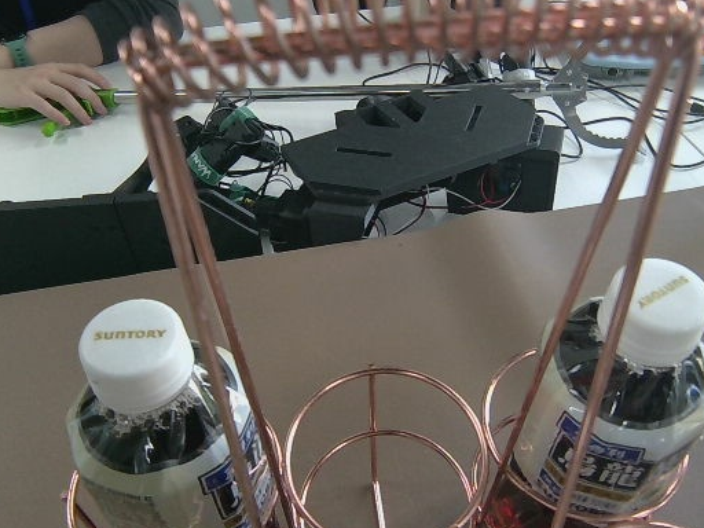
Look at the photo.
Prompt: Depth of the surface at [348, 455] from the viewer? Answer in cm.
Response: Its depth is about 39 centimeters.

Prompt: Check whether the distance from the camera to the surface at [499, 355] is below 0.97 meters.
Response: Yes

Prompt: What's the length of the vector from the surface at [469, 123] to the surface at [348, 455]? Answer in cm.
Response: They're about 35 centimeters apart.

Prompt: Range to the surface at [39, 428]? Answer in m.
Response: Maybe 0.42 meters.

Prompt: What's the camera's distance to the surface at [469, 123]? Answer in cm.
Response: 61 centimeters, roughly.

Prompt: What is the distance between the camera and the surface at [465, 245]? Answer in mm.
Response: Looks like 523 millimeters.

